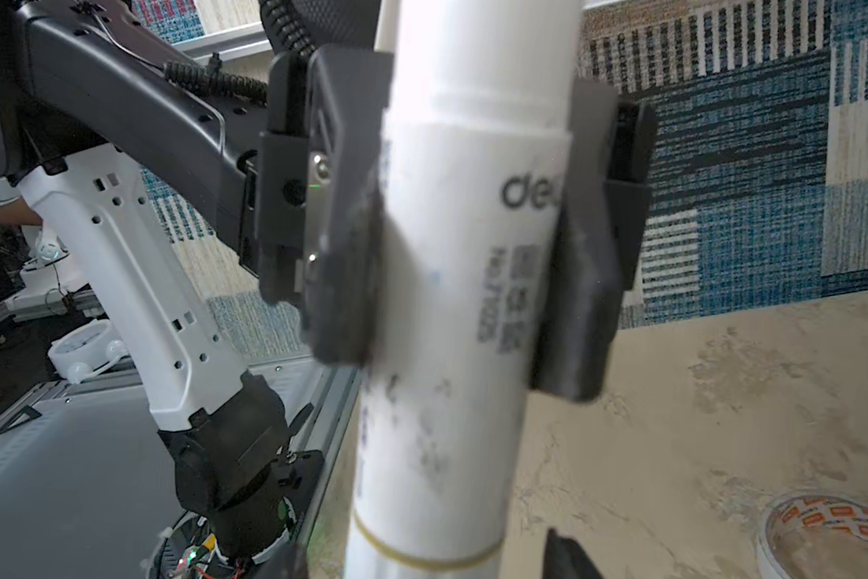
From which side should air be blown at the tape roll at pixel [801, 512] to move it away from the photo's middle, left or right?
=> left
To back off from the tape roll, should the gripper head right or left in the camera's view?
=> left
